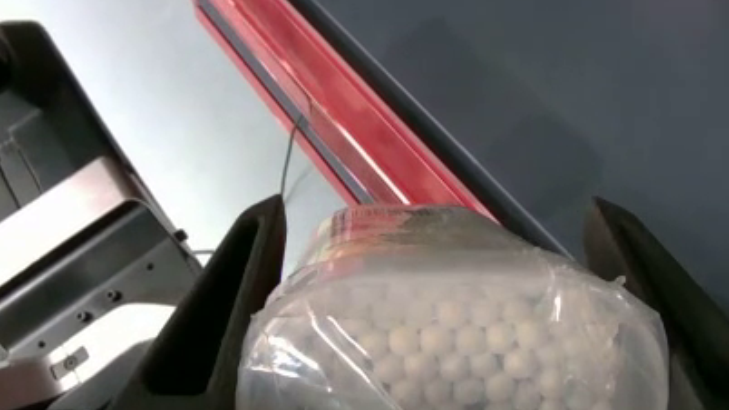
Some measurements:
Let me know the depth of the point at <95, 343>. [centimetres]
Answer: Around 42.1 centimeters.
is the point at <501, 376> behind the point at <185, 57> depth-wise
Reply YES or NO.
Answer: NO.
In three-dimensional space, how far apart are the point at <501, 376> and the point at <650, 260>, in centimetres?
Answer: Around 4.5 centimeters.
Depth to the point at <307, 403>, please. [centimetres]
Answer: Around 8.6 centimeters.
